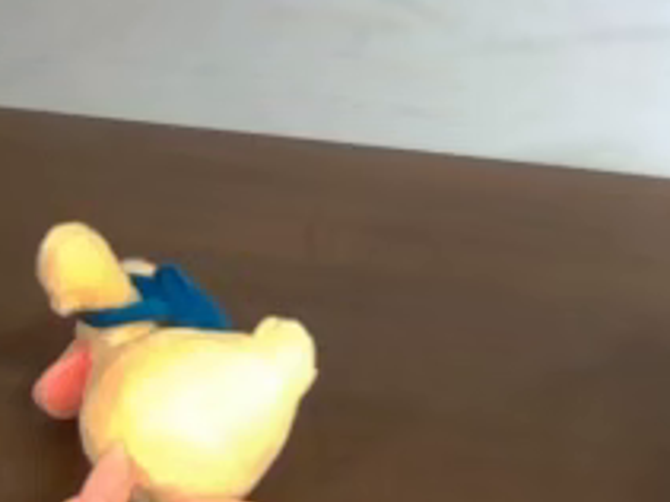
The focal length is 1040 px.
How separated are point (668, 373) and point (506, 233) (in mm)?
127

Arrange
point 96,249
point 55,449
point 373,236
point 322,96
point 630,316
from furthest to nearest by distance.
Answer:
point 322,96 → point 373,236 → point 630,316 → point 55,449 → point 96,249

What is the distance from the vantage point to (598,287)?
19.66 inches

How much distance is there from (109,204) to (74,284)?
0.705 feet

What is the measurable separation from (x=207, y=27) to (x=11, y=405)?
0.293 meters

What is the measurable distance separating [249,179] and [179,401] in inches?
10.79

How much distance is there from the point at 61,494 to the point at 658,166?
405mm

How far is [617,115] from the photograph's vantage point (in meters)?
0.601

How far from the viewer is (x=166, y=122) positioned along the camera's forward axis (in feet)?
2.092

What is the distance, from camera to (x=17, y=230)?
508 millimetres

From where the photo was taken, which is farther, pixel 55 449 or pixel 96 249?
pixel 55 449

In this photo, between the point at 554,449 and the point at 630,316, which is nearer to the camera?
the point at 554,449

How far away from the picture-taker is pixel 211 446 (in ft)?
1.040

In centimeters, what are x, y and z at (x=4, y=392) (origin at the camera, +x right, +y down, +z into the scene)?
(-13.0, 5.6, 39.5)

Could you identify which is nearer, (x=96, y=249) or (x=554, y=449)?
(x=96, y=249)

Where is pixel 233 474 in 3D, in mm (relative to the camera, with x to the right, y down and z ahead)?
(-33, 71, 324)

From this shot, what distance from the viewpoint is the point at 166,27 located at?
611mm

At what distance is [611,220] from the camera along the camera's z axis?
0.562 m

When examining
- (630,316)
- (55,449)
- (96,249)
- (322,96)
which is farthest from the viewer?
(322,96)

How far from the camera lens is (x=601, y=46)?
1.916 feet

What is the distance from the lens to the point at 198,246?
1.664 feet

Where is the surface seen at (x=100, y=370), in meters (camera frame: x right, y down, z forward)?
(-0.078, 0.039, 0.334)

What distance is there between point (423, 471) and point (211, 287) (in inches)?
5.86
